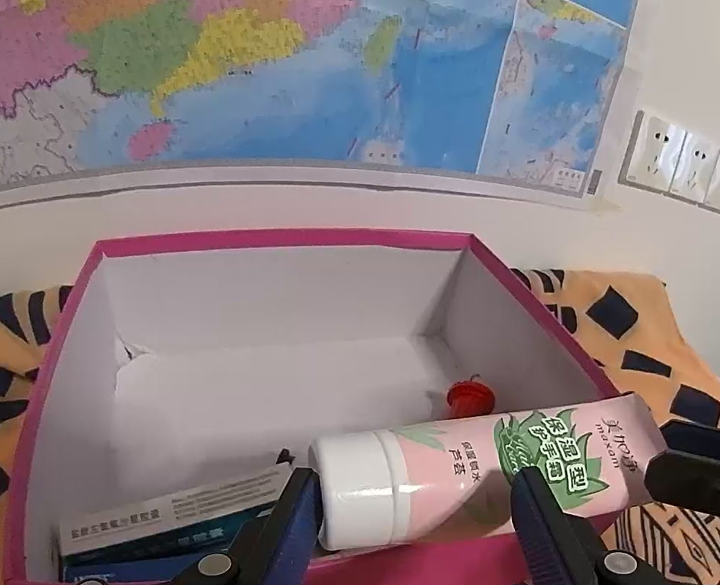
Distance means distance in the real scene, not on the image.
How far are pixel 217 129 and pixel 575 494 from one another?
0.32 m

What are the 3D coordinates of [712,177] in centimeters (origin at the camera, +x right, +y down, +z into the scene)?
(44.4, -17.3, 44.0)

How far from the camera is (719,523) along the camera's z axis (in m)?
0.24

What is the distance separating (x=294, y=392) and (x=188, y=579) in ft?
0.85

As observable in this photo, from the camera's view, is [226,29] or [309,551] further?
[226,29]

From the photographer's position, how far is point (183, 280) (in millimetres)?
312

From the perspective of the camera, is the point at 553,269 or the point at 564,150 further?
the point at 553,269

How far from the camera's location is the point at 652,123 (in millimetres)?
388

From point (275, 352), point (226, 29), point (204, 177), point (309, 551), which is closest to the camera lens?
point (309, 551)

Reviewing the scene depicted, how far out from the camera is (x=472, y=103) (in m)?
0.35

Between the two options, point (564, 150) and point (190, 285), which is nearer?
point (190, 285)

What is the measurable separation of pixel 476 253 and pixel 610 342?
0.744 feet

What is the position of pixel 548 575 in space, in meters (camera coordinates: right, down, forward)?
(0.037, 0.057, 0.072)

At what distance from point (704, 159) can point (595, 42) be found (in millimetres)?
232

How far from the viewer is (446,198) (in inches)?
15.41

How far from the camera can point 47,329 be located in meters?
0.30

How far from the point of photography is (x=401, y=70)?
1.066 feet

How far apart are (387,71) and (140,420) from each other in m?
0.31

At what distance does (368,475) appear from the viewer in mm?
108

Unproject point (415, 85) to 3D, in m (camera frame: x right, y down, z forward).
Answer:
(0.039, -0.167, 0.333)

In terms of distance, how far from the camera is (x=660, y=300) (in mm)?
472

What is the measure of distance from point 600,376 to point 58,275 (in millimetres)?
417

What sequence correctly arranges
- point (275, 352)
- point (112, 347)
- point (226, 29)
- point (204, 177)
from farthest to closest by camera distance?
point (275, 352) → point (204, 177) → point (112, 347) → point (226, 29)
